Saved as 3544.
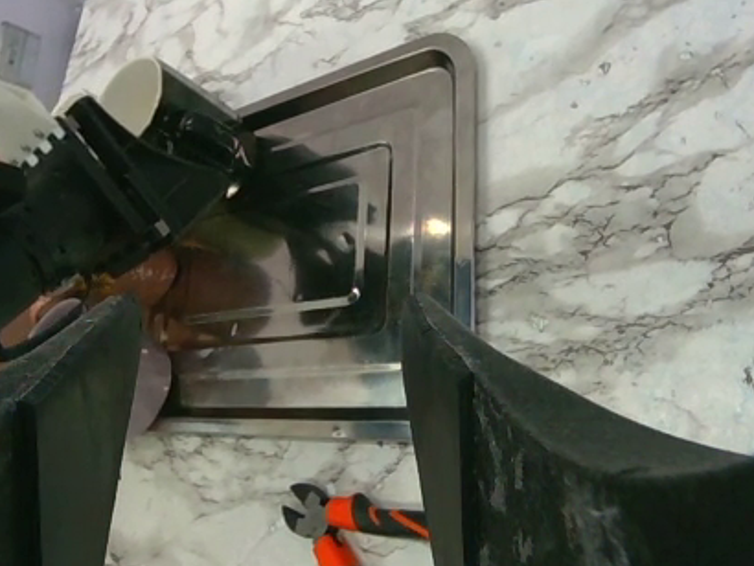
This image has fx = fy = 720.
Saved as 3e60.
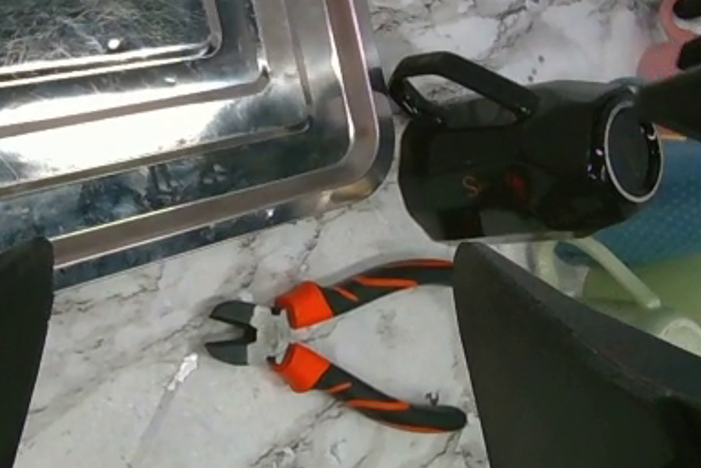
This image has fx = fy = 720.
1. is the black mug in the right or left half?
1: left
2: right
2
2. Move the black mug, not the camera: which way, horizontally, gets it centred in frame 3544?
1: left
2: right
2
